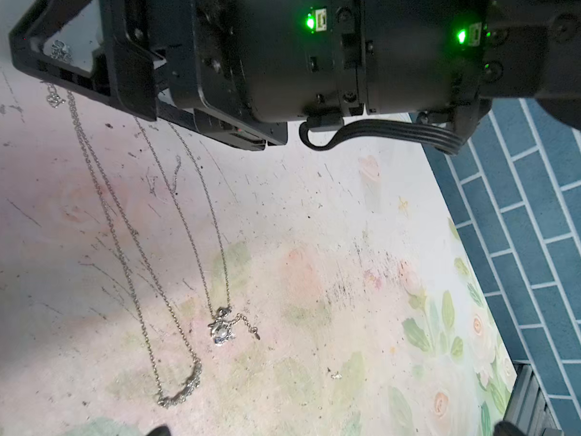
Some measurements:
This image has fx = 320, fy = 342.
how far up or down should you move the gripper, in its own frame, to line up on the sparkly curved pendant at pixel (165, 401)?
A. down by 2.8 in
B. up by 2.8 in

A

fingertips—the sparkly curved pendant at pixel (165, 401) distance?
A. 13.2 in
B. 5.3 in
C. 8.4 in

B

